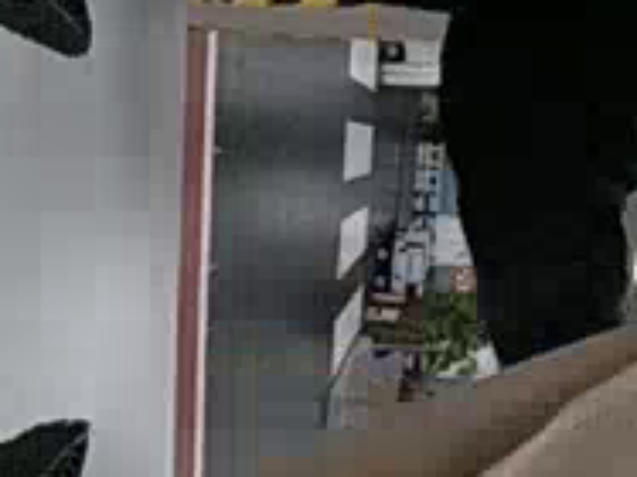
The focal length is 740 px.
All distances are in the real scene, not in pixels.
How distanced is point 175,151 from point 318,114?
4.791 metres

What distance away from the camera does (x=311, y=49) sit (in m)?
4.954

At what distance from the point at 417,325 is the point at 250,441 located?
5.243 m

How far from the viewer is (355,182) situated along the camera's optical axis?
7474mm

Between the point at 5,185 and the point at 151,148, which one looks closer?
the point at 5,185

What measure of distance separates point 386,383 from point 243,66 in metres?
6.655

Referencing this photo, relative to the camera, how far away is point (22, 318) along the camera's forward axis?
423 mm

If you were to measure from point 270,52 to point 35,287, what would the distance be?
3732 mm

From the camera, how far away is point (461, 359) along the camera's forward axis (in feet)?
29.727

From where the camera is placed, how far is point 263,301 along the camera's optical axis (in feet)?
13.921

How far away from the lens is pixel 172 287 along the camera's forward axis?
63.3cm

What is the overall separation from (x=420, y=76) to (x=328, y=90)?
3.539m

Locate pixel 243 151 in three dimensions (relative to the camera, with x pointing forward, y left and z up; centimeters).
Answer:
(365.4, 35.6, 42.5)

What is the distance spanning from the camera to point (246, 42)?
11.834 ft

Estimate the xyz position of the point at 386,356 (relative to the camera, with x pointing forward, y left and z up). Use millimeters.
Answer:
(9592, -907, -1530)

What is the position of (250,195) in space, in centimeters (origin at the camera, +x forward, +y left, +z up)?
(384.2, 33.9, 22.0)

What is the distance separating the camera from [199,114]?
3018 millimetres

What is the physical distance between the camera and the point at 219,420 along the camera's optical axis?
3.629 meters

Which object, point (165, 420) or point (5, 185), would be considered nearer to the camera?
point (5, 185)

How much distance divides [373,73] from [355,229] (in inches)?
69.49
